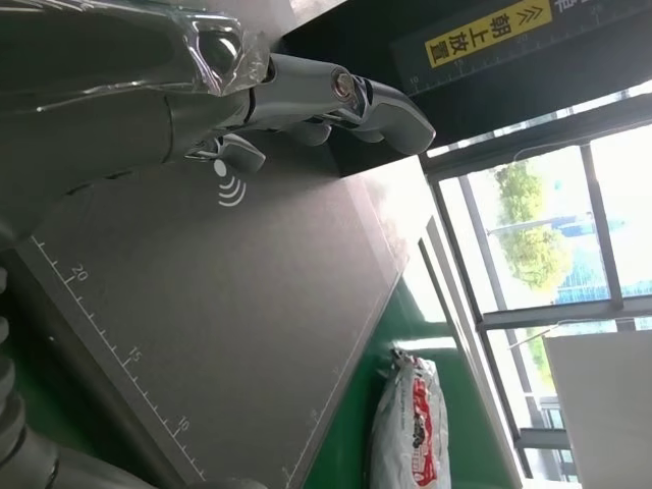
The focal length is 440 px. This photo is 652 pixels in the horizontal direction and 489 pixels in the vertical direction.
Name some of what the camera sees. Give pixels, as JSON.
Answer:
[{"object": "package", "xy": [413, 428]}, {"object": "platform", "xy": [218, 317]}, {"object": "printed wireless symbol", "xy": [230, 189]}]

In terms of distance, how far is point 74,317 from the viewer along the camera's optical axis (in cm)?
19.5

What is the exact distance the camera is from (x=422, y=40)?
36.1cm

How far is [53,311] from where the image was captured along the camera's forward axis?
0.616 ft

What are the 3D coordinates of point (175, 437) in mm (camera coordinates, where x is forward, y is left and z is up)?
(229, 79, -102)

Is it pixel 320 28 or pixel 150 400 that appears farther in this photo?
pixel 320 28

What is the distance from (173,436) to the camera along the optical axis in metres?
0.228

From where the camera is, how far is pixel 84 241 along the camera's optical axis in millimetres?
206

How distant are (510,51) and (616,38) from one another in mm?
69

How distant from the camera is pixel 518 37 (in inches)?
13.19

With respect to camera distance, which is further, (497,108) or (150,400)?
(497,108)

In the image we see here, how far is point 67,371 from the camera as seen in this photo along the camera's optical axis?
19.6 cm

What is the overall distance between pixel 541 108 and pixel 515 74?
0.111 feet

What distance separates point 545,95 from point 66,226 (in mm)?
346

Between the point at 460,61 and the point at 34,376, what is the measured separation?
357 millimetres

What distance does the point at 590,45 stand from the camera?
0.323m

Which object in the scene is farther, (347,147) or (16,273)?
(347,147)

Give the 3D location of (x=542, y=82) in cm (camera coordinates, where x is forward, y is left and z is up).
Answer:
(34.5, -16.7, 12.6)
